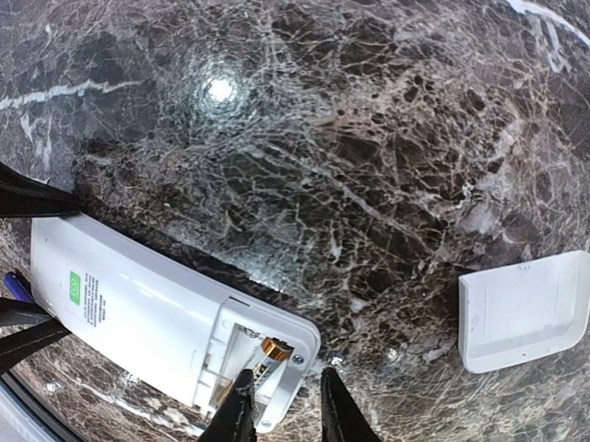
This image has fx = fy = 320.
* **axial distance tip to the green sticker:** 0.03 metres
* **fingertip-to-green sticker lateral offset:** 0.09 metres left
